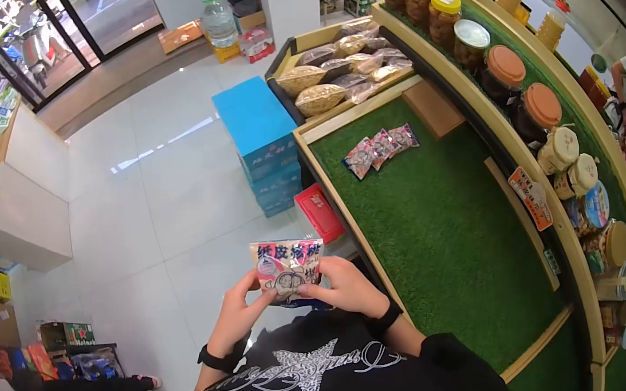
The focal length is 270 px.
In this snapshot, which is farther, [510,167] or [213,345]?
[510,167]

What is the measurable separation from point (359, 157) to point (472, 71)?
47.9 cm

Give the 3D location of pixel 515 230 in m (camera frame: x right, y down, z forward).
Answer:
(0.804, 0.147, 0.847)

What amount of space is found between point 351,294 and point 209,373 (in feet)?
0.798

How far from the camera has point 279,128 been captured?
0.980 metres

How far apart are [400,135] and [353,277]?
669mm

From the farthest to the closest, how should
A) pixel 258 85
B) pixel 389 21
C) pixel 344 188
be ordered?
pixel 258 85, pixel 344 188, pixel 389 21

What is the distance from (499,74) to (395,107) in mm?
559

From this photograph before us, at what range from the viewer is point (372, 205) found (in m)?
0.883

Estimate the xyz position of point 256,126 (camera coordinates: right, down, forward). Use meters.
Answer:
(-0.206, -0.256, 0.973)

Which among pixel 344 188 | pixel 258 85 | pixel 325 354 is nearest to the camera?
pixel 325 354

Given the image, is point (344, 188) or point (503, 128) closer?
point (503, 128)

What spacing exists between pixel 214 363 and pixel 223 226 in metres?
1.221

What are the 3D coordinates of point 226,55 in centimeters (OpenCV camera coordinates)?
(-68.1, -114.7, 192.4)

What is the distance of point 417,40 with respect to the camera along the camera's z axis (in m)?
0.575

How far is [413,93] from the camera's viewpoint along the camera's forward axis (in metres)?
0.967

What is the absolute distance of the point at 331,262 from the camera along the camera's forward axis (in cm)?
39.9

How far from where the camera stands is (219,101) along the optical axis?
1031mm

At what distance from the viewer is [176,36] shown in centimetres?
232.2

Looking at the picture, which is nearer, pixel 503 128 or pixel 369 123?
pixel 503 128

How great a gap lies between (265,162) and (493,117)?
808mm

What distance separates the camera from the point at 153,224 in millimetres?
1453

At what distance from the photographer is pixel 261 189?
1.169 m
